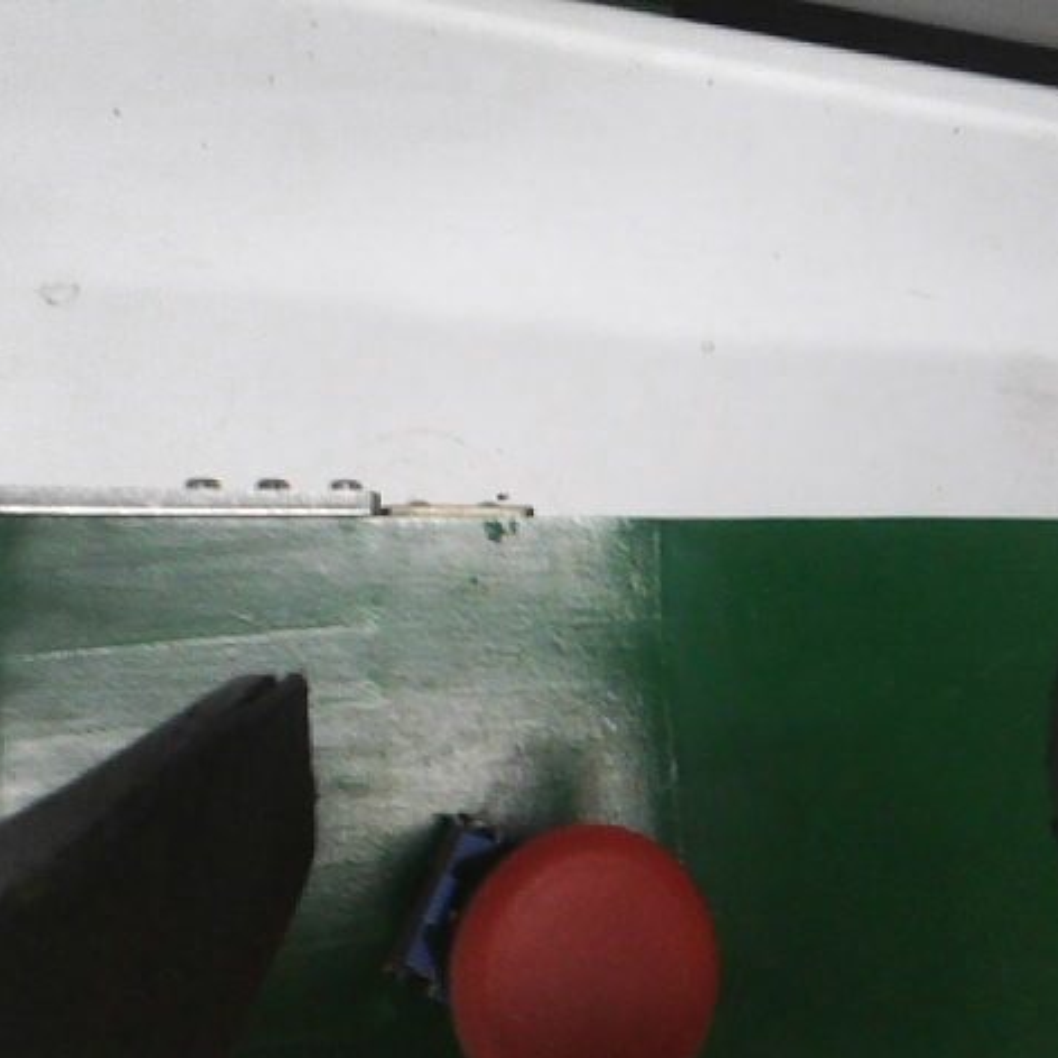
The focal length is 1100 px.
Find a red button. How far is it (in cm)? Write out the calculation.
Pixel: (572, 962)
Edge pixels: (453, 950), (716, 950)
Span in the image = 716 − 453 = 263 px
Actual span ≈ 4.1 cm
Distance = focal length × actual span ÷ span in the image = 1100 × 4.1 ÷ 263 = 17.1 cm
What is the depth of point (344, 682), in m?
0.221
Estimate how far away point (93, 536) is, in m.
0.212
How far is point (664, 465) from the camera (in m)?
0.329
